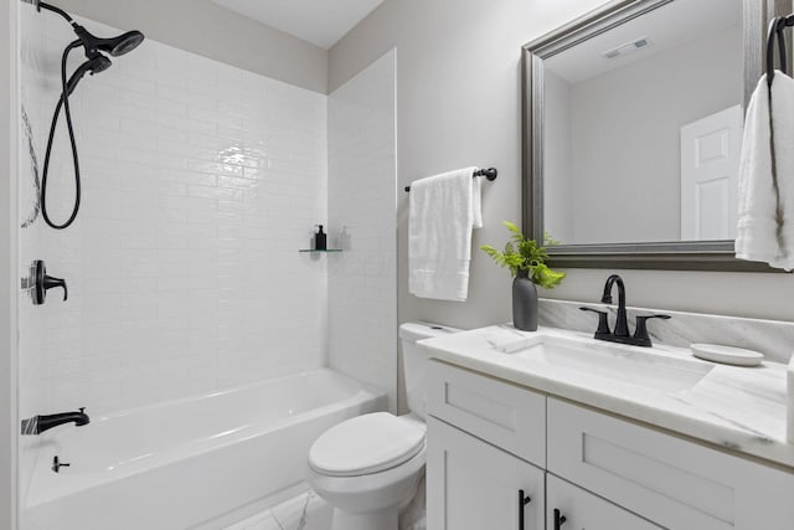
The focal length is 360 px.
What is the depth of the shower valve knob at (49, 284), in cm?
129.3
